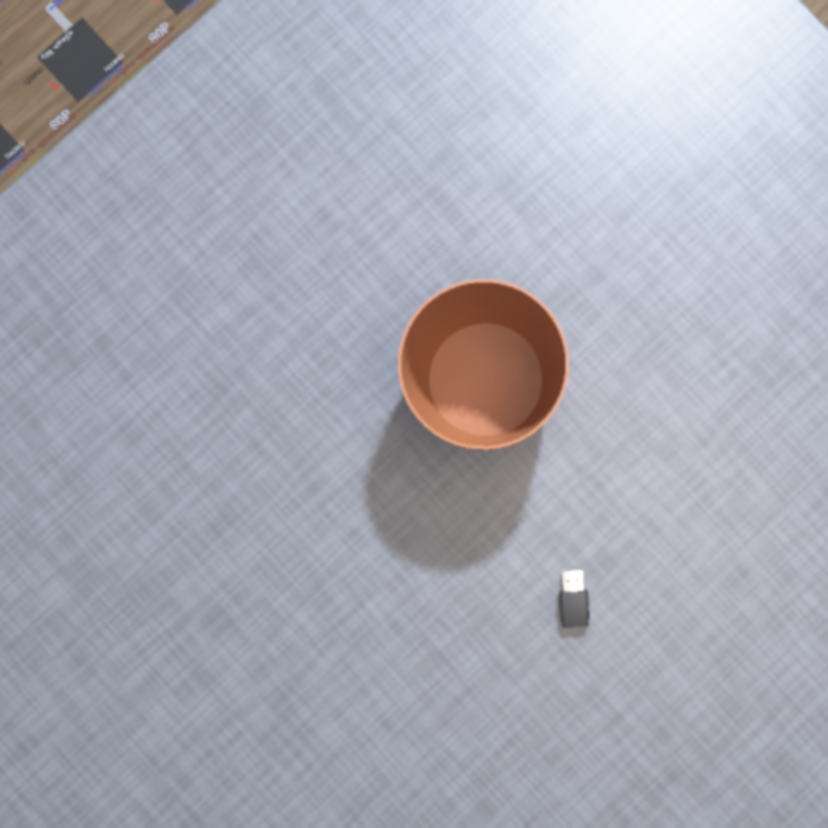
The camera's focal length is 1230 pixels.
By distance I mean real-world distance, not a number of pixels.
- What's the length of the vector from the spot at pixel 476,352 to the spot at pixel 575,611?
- approximately 7 inches
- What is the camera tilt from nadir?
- approximately 5 degrees
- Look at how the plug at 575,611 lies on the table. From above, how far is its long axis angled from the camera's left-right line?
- approximately 87 degrees
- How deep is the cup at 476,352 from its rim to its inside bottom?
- approximately 4 inches
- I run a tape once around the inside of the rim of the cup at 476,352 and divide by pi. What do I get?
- approximately 3 inches
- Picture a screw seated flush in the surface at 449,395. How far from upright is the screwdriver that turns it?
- approximately 0 degrees
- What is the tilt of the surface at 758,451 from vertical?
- approximately 90 degrees
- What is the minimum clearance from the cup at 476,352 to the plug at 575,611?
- approximately 3 inches
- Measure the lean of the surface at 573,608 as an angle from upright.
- approximately 90 degrees
